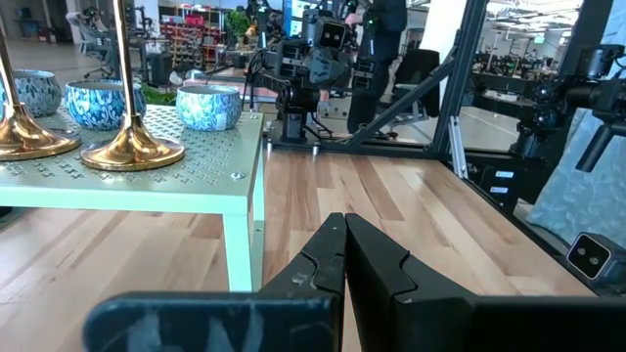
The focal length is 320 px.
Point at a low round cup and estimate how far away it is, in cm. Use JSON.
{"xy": [37, 87], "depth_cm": 28.4}
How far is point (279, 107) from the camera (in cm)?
73.8
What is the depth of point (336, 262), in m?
0.070
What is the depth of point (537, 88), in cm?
74.3
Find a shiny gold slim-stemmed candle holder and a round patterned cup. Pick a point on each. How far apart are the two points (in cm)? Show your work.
Shiny gold slim-stemmed candle holder: at (138, 152), depth ≈ 20.5 cm
Round patterned cup: at (207, 103), depth ≈ 28.6 cm
Gap across the image ≈ 5.4 cm
Depth gap = 28.6 − 20.5 = 8.1 cm
Total distance = √(gap across the image² + depth gap²) = √(5.4² + 8.1²) = 9.7 cm
